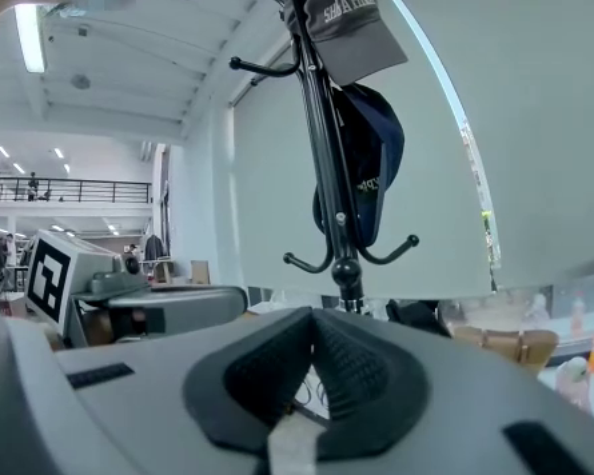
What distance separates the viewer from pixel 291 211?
1257 millimetres

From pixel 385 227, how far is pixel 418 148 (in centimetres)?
35.8

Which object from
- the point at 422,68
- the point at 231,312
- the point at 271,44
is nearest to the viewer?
the point at 231,312

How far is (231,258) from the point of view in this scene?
175.8 centimetres

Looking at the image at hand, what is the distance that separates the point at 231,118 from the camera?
6.057 feet

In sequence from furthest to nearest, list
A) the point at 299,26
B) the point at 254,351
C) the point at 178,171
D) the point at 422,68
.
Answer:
the point at 178,171 → the point at 422,68 → the point at 299,26 → the point at 254,351

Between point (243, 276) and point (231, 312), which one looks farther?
point (243, 276)

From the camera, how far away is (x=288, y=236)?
4.238 feet

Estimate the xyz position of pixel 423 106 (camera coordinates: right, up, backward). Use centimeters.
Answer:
(50.9, 52.6, -61.5)

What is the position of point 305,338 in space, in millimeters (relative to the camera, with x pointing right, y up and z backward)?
(4, -54, -104)

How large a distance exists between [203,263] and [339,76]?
2050 millimetres

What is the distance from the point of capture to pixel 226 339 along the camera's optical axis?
78 mm

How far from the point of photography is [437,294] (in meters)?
0.674

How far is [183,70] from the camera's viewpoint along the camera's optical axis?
5.090 ft

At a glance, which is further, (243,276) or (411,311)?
(243,276)

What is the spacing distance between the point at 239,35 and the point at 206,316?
6.887ft

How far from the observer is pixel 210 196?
1753 millimetres

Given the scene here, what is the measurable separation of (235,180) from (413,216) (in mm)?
1550

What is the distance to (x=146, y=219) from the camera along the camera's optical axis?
320.1 cm

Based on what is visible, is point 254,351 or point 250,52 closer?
point 254,351

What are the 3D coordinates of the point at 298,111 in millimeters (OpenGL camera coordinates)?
(-4, 809, -1146)

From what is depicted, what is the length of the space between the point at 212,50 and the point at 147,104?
117.3cm

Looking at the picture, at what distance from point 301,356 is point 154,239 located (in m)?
3.653
